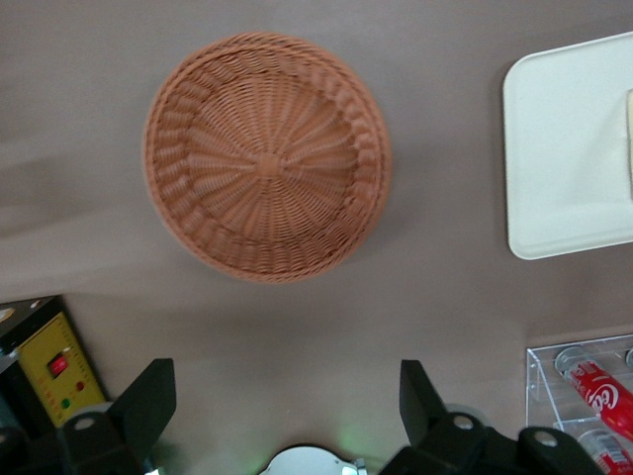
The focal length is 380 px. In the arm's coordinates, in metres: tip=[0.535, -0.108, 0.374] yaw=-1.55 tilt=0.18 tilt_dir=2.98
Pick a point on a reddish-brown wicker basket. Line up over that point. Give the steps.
Reddish-brown wicker basket: pixel (269, 155)
Going straight down, the gripper lands at: (317, 191)
Gap right in the picture ≈ -0.059 m
Gap up in the picture ≈ 0.046 m
Picture right, in the arm's axes = (cos(yaw), sin(yaw)) = (cos(-1.55), sin(-1.55)) = (0.021, -1.000)
Picture up, in the arm's axes = (-sin(yaw), cos(yaw)) = (1.000, 0.021)
Move = gap right × picture right + gap up × picture up = -0.059 × (0.021, -1.000) + 0.046 × (1.000, 0.021) = (0.045, 0.060) m
New position = tip + move = (0.535, -0.108) + (0.045, 0.060) = (0.580, -0.048) m
Distance to move = √(0.045² + 0.060²) = 0.075 m
Lined up already (within 0.02 m)? 0.075 ≥ 0.02, so no
